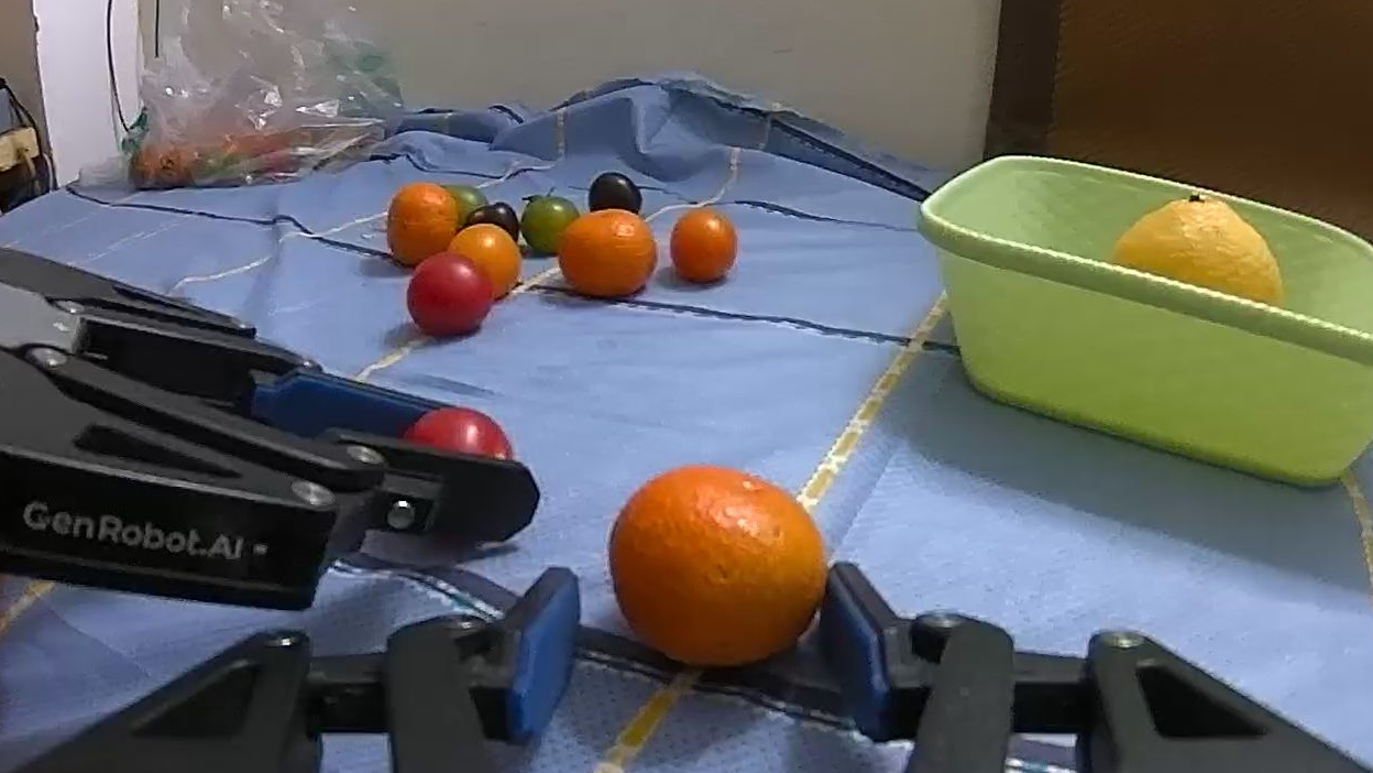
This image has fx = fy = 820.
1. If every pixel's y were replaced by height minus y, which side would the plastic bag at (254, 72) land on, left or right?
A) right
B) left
B) left
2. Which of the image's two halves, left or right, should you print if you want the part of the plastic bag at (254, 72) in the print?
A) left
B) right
A) left
